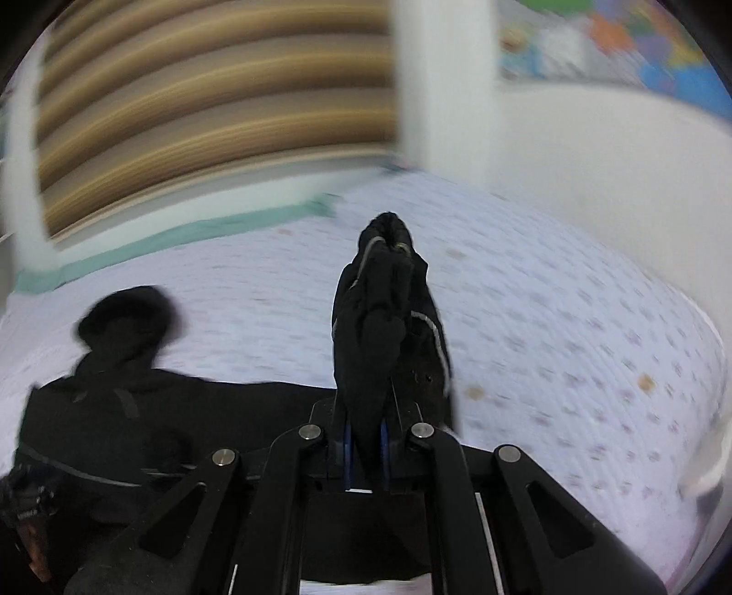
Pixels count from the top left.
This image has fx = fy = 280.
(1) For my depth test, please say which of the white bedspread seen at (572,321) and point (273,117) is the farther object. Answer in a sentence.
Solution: That's point (273,117).
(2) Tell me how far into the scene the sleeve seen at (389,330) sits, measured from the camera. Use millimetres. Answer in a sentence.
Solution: It's 89 mm away.
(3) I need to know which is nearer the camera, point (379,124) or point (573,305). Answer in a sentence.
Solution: Point (573,305) is the nearer one.
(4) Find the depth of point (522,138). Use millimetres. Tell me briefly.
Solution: About 432 mm.
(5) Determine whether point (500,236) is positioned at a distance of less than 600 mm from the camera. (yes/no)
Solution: Yes.
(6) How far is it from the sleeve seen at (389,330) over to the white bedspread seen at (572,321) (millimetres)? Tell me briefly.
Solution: ~303 mm
